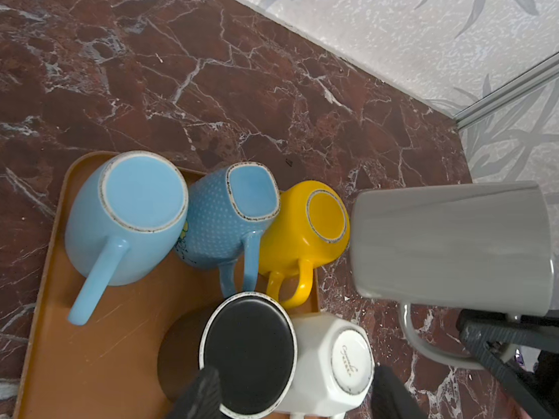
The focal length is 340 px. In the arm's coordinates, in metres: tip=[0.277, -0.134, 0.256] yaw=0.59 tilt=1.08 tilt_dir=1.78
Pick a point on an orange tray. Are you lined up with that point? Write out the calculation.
Orange tray: pixel (91, 404)
Where the gripper would land if lowered vertically: (116, 389)
Offset right in the image: about -0.014 m
Offset up in the image: about -0.009 m
Image right, in the arm's axes = (cos(yaw), sin(yaw)) = (cos(0.59), sin(0.59)) = (0.831, 0.556)
Image up, in the arm's axes = (-sin(yaw), cos(yaw)) = (-0.556, 0.831)
Move = offset right * image right + offset up * image up = -0.014 * (0.831, 0.556) + (-0.009) * (-0.556, 0.831) = (-0.007, -0.015) m
Target = tip + move = (0.277, -0.134) + (-0.007, -0.015) = (0.270, -0.149) m
Length of the move = sqrt((-0.007)^2 + (-0.015)^2) = 0.017 m
Lined up (within 0.02 m)? 0.017 < 0.02, so yes
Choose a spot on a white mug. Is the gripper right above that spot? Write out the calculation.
White mug: pixel (336, 362)
Where the gripper would land if lowered vertically: (116, 389)
Offset right in the image: about 0.135 m
Offset up in the image: about 0.017 m
Image right, in the arm's axes = (cos(yaw), sin(yaw)) = (cos(0.59), sin(0.59)) = (0.831, 0.556)
Image up, in the arm's axes = (-sin(yaw), cos(yaw)) = (-0.556, 0.831)
Move = offset right * image right + offset up * image up = 0.135 * (0.831, 0.556) + 0.017 * (-0.556, 0.831) = (0.103, 0.089) m
Target = tip + move = (0.277, -0.134) + (0.103, 0.089) = (0.380, -0.045) m
Length of the move = sqrt(0.103^2 + 0.089^2) = 0.136 m
Lined up (within 0.02 m)? 0.136 >= 0.02, so no
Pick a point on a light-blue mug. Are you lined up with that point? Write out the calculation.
Light-blue mug: pixel (128, 213)
Where the gripper would land if lowered vertically: (116, 389)
Offset right in the image: about -0.033 m (measured parallel to the ground, though from here the point appears right of the landing spot)
Offset up in the image: about 0.094 m
Image right, in the arm's axes = (cos(yaw), sin(yaw)) = (cos(0.59), sin(0.59)) = (0.831, 0.556)
Image up, in the arm's axes = (-sin(yaw), cos(yaw)) = (-0.556, 0.831)
Move = offset right * image right + offset up * image up = -0.033 * (0.831, 0.556) + 0.094 * (-0.556, 0.831) = (-0.080, 0.060) m
Target = tip + move = (0.277, -0.134) + (-0.080, 0.060) = (0.197, -0.074) m
Length of the move = sqrt((-0.080)^2 + 0.060^2) = 0.100 m
Lined up (within 0.02 m)? 0.100 >= 0.02, so no
